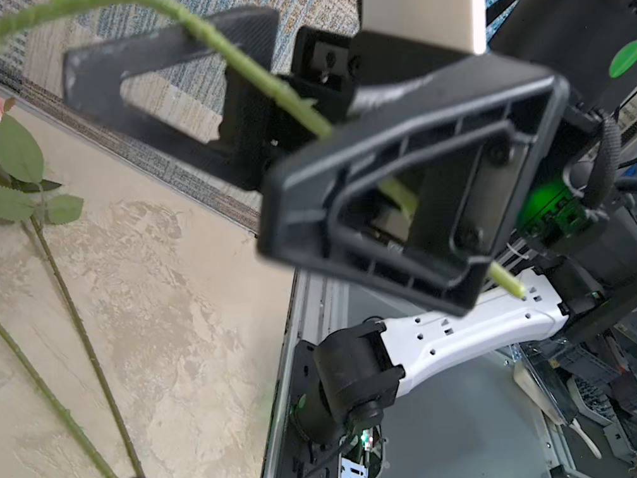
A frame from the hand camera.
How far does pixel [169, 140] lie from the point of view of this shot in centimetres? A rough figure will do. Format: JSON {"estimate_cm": 15}
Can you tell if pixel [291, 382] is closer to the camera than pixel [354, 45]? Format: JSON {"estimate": false}
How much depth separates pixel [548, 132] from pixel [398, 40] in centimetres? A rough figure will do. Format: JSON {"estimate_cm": 4}
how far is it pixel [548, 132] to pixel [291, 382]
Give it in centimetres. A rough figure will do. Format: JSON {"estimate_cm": 45}
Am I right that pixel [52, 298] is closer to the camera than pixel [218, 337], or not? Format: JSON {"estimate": true}
